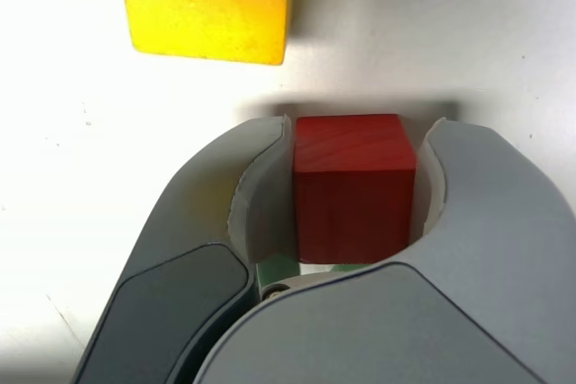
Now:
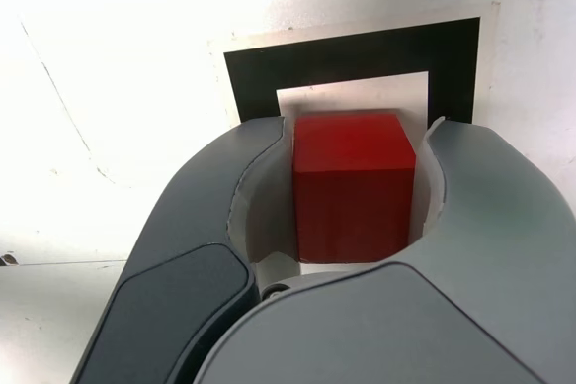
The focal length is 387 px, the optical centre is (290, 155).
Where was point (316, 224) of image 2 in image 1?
moved
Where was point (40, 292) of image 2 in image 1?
out of view
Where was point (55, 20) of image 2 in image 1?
[72, 295]
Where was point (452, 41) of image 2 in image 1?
hidden
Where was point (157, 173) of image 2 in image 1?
hidden
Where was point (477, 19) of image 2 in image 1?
hidden
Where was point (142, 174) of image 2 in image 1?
hidden
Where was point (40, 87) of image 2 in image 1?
[57, 323]
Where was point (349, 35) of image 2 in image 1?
hidden
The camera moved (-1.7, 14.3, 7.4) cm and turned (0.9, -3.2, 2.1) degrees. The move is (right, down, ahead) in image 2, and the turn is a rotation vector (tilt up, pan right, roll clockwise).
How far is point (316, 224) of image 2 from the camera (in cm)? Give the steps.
Same point in image 1: it moved, so can't triangulate
Estimated depth: about 12.3 cm
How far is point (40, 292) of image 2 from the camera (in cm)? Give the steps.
Same point in image 1: out of view, so can't triangulate
Estimated depth: about 24.6 cm
